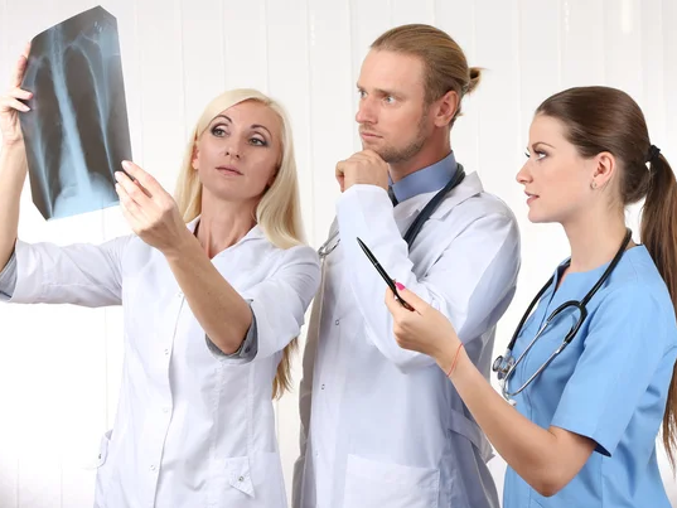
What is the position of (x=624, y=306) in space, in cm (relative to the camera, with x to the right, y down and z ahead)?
(42, 8, 134)

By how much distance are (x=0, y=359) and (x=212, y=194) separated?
1781mm

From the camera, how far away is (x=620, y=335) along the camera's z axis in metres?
1.31

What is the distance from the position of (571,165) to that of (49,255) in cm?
109

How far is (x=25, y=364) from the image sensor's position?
330 centimetres

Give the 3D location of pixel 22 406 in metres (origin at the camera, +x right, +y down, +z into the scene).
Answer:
(-1.16, 0.56, 3.31)

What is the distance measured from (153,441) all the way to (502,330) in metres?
1.65

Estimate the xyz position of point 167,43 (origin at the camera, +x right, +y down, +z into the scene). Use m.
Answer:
(-0.61, -0.75, 3.22)

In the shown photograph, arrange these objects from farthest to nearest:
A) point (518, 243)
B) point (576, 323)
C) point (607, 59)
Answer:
point (607, 59), point (518, 243), point (576, 323)

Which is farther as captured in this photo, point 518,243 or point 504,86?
point 504,86

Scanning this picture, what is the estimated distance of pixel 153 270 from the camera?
1.87 m

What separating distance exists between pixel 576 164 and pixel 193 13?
6.85 feet

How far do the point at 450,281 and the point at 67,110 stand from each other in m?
0.75

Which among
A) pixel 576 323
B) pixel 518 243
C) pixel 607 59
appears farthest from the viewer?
pixel 607 59

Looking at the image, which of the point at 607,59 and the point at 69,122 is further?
the point at 607,59

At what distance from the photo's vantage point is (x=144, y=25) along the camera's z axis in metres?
3.24

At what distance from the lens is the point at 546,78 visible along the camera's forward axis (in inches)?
123

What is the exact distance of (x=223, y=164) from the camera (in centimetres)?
185

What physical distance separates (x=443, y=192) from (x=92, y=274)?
0.77 m

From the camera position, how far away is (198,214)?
202 centimetres

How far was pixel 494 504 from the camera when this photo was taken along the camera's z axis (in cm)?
179

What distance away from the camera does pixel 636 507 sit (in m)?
1.38

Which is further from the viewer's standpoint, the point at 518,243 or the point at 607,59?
the point at 607,59
